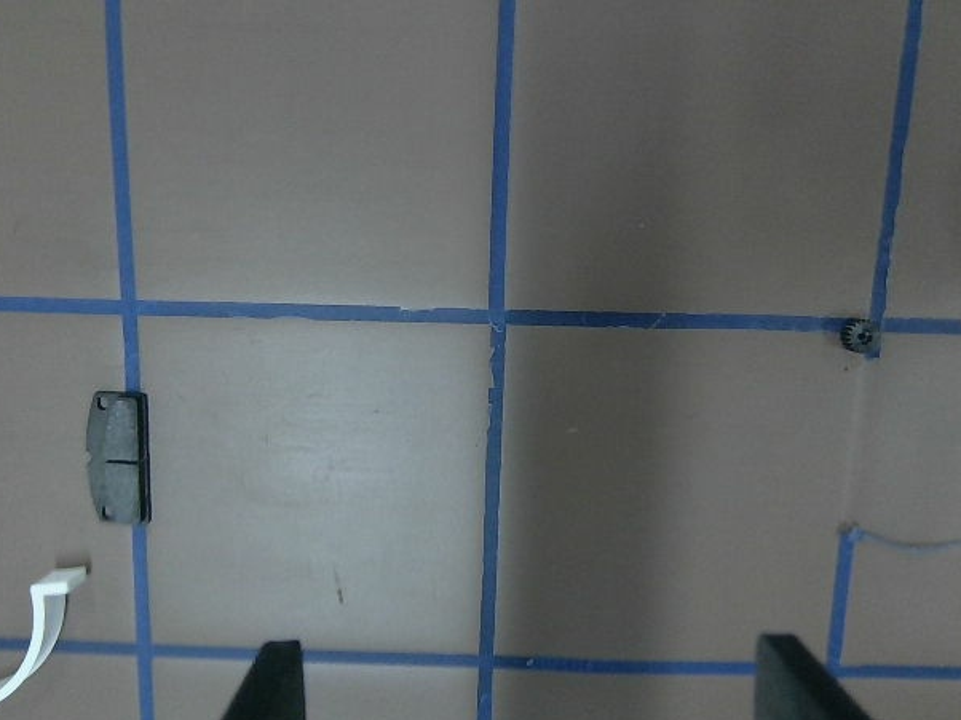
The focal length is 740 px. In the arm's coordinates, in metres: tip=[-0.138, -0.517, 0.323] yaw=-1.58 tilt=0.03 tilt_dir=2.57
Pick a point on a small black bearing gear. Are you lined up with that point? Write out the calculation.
Small black bearing gear: pixel (862, 336)
Where the gripper would land: (497, 404)
Offset right in the picture ≈ 0.231 m
Offset up in the picture ≈ 0.041 m
Picture right, in the arm's axes = (cos(yaw), sin(yaw)) = (cos(-1.58), sin(-1.58)) = (-0.009, -1.000)
Picture up, in the arm's axes = (-sin(yaw), cos(yaw)) = (1.000, -0.009)
Move = offset right × picture right + offset up × picture up = 0.231 × (-0.009, -1.000) + 0.041 × (1.000, -0.009) = (0.039, -0.231) m
Target = tip + move = (-0.138, -0.517) + (0.039, -0.231) = (-0.099, -0.748) m
Length of the move = √(0.039² + (-0.231)²) = 0.234 m
Lined up (within 0.02 m)? 0.234 ≥ 0.02, so no
